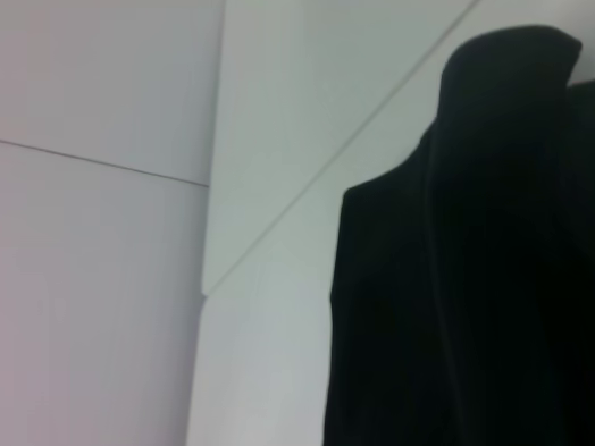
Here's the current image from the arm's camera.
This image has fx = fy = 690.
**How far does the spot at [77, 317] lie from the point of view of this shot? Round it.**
89cm

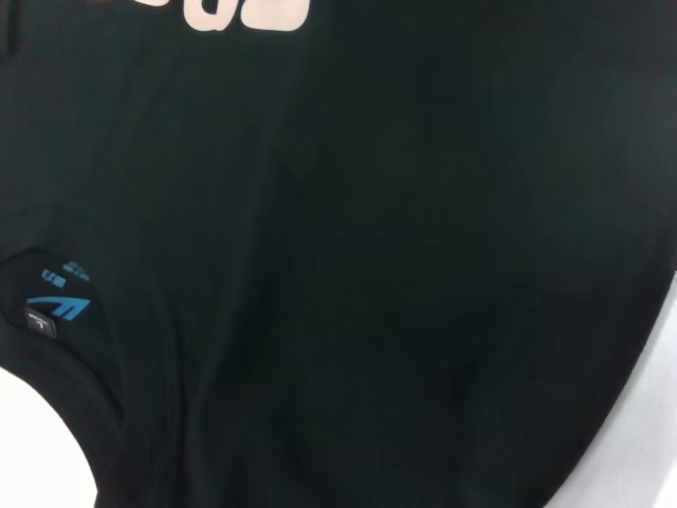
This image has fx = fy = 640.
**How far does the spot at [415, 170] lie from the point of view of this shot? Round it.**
23cm

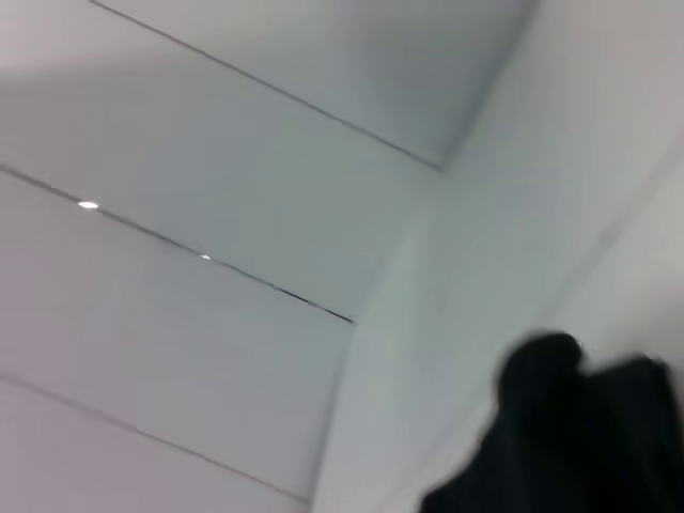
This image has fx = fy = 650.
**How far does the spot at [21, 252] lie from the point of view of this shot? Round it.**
115cm

